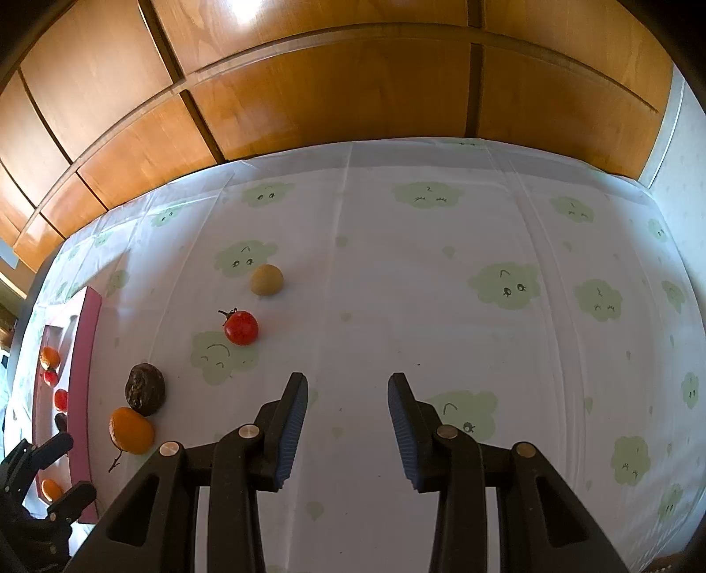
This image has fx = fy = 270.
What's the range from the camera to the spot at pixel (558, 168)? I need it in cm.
24.6
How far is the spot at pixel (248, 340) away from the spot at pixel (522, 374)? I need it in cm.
19.7
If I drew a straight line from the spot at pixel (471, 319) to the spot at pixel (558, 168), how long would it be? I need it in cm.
28.7
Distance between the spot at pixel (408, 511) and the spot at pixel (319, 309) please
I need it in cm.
15.4
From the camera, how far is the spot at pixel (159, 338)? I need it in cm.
21.2
